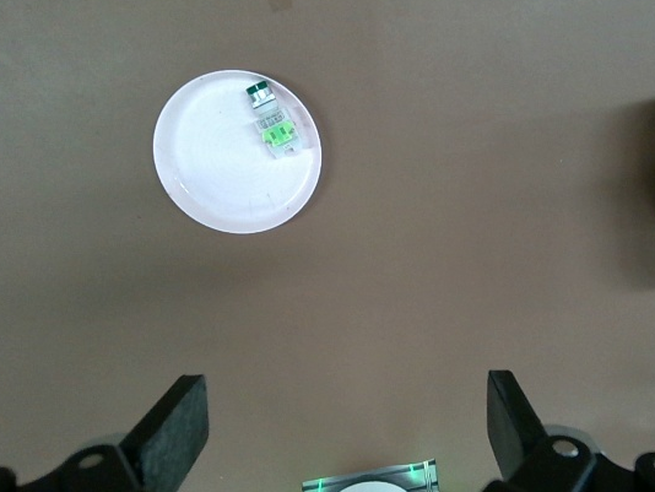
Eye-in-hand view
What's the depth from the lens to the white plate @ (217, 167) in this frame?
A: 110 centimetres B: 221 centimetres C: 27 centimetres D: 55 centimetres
D
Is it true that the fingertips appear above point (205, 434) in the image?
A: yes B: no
A
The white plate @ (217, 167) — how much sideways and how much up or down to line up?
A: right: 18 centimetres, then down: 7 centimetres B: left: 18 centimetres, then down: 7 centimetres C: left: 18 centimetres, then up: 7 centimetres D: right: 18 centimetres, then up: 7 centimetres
C
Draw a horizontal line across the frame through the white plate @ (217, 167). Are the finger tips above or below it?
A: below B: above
A
